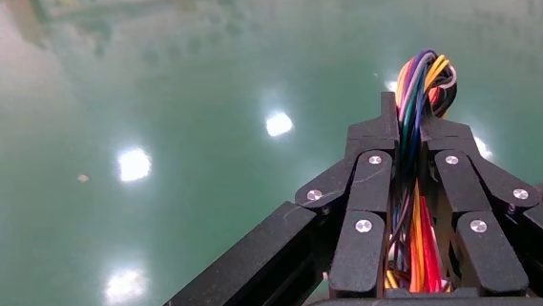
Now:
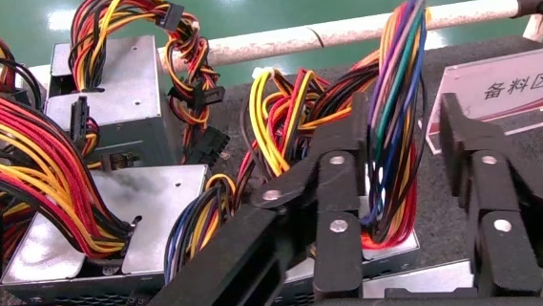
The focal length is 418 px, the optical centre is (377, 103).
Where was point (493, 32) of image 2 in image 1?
[530, 147]
